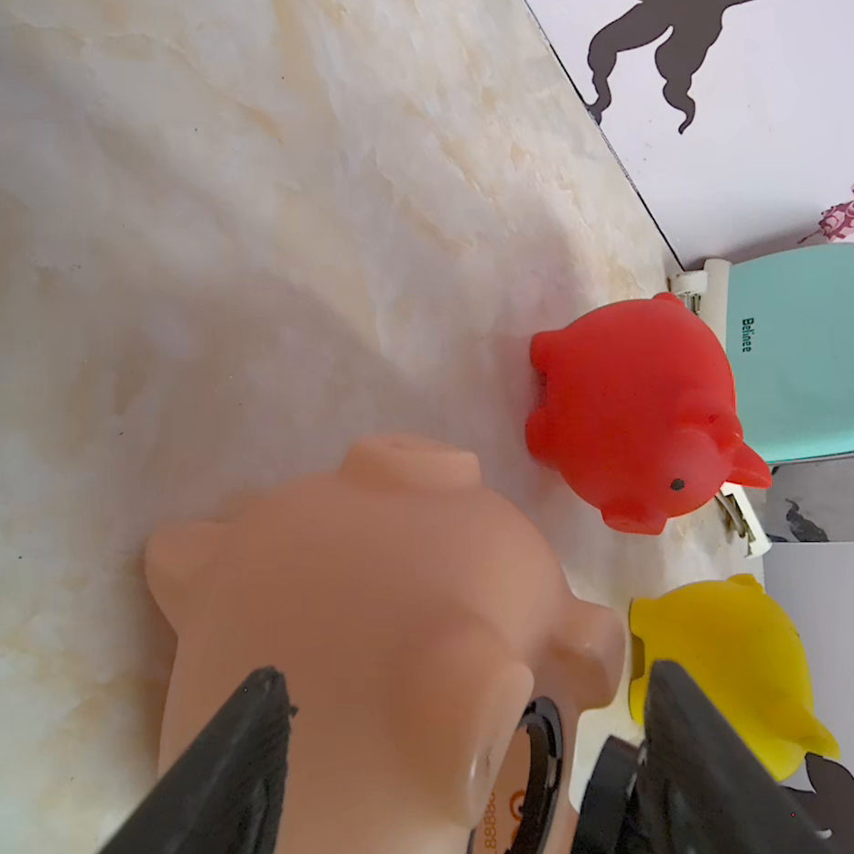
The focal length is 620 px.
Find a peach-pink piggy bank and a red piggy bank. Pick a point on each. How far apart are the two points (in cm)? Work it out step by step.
Peach-pink piggy bank: pixel (383, 580), depth ≈ 12.6 cm
Red piggy bank: pixel (632, 425), depth ≈ 30.0 cm
Gap in the image plane ≈ 10.0 cm
Depth gap = 30.0 − 12.6 = 17.4 cm
Distance = √(gap in the image plane² + depth gap²) = √(10.0² + 17.4²) = 20.1 cm
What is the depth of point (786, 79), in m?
0.52
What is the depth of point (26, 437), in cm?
14.9
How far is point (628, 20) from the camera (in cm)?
48.3
